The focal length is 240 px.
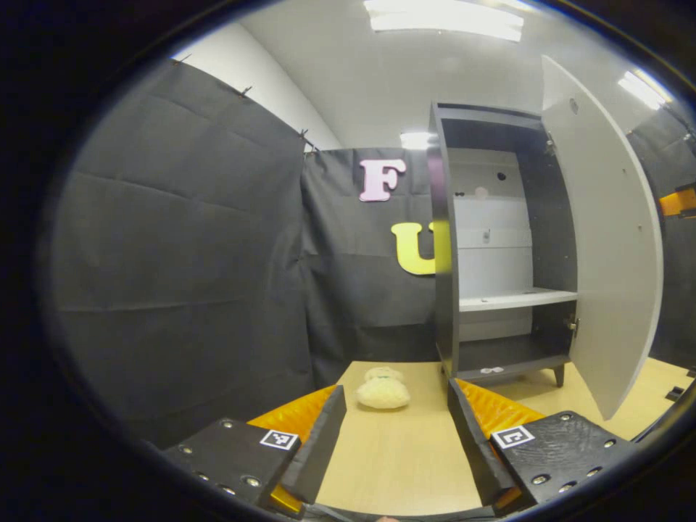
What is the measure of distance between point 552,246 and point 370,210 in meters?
1.016

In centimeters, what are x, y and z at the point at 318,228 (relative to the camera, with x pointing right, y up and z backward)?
(-17.6, 21.8, -134.2)

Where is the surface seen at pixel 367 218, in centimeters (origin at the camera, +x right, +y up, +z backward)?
(10.8, 28.4, -134.1)

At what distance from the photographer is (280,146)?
122.9cm

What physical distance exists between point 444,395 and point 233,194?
3.884 feet

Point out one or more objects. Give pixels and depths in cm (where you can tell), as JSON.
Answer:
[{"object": "pale shelf", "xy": [516, 299], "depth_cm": 49.2}, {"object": "wooden table", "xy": [396, 457]}, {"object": "cabinet", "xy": [498, 239], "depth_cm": 73.5}]

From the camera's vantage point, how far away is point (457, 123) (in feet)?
1.835

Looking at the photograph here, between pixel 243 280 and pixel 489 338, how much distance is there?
1.006 m

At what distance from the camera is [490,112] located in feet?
1.621

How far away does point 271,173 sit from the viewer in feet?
3.803

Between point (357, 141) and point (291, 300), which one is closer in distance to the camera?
point (291, 300)

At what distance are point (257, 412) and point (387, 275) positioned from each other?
1.013 m

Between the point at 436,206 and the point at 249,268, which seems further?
the point at 249,268

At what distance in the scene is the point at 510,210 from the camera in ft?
2.379

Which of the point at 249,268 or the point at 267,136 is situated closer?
the point at 249,268

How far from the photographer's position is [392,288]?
1174 millimetres

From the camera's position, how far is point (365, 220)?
1338mm

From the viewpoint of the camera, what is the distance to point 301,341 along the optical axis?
117.0 centimetres
